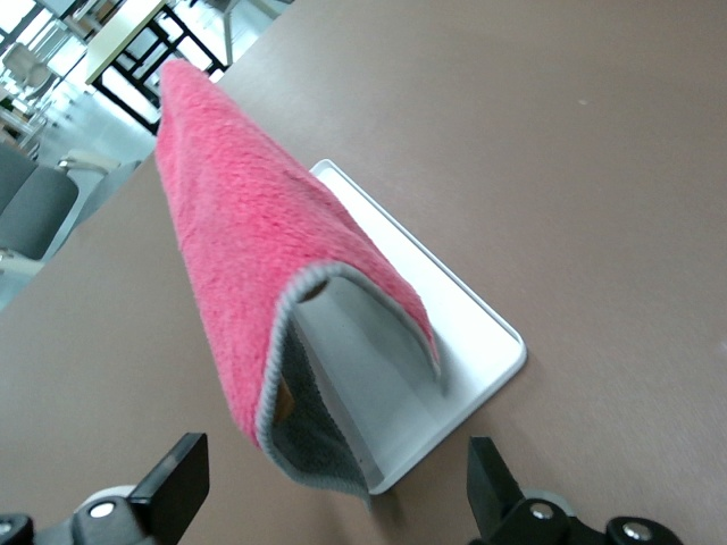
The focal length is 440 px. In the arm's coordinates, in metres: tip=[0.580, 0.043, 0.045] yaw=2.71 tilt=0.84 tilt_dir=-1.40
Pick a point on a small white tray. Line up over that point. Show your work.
Small white tray: at (390, 408)
Spot straight below the gripper: (339, 443)
Offset right in the image ≈ -0.007 m (as if seen from straight overhead; perspective puts the point's pixel right of the landing spot)
Offset up in the image ≈ 0.027 m
Image right, in the arm's axes = (cos(yaw), sin(yaw)) = (cos(2.71), sin(2.71)) = (-0.908, 0.418)
Image up, in the arm's axes = (-sin(yaw), cos(yaw)) = (-0.418, -0.908)
Move = offset right × image right + offset up × image up = -0.007 × (-0.908, 0.418) + 0.027 × (-0.418, -0.908) = (-0.005, -0.027) m
Target = tip + move = (0.580, 0.043) + (-0.005, -0.027) = (0.575, 0.016) m
Distance to move = √((-0.005)² + (-0.027)²) = 0.027 m
Lined up before moving (within 0.02 m)? 0.027 ≥ 0.02, so no
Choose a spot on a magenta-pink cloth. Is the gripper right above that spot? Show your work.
Magenta-pink cloth: at (258, 224)
Spot straight below the gripper: (339, 443)
Offset right in the image ≈ 0.028 m (as if seen from straight overhead; perspective puts the point's pixel left of the landing spot)
Offset up in the image ≈ 0.039 m
Image right, in the arm's axes = (cos(yaw), sin(yaw)) = (cos(2.71), sin(2.71)) = (-0.908, 0.418)
Image up, in the arm's axes = (-sin(yaw), cos(yaw)) = (-0.418, -0.908)
Move = offset right × image right + offset up × image up = 0.028 × (-0.908, 0.418) + 0.039 × (-0.418, -0.908) = (-0.042, -0.024) m
Target = tip + move = (0.580, 0.043) + (-0.042, -0.024) = (0.538, 0.019) m
Distance to move = √((-0.042)² + (-0.024)²) = 0.048 m
Lined up (within 0.02 m)? 0.048 ≥ 0.02, so no
